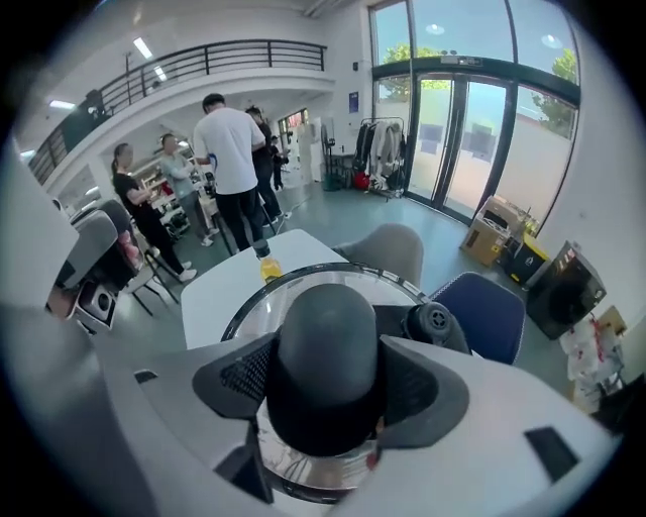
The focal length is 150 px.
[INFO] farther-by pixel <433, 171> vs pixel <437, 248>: 2 ft
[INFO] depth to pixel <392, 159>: 9 ft
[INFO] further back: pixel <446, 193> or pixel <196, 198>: pixel <446, 193>
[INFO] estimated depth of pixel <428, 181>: 10 ft
